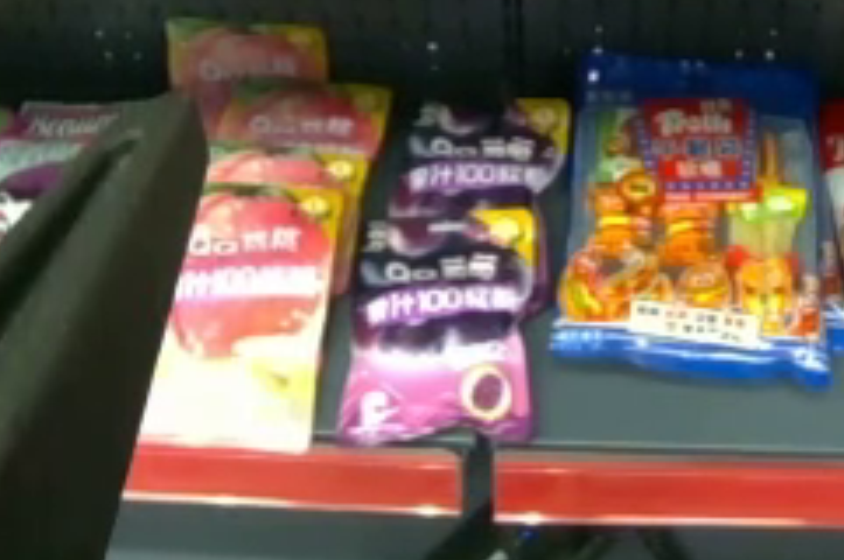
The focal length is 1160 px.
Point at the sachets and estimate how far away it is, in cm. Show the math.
Pixel: (670, 222)
Edges: (577, 209), (829, 227)
Size in the image = sqrt((829 - 577)^2 + (227 - 209)^2) = 253 px
True size: about 15.6 cm
Distance from the camera = focal length * true size / size in the image = 1160 * 15.6 / 253 = 71.5 cm
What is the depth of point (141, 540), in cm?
100.3
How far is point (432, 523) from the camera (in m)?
1.008
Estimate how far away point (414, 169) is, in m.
0.758
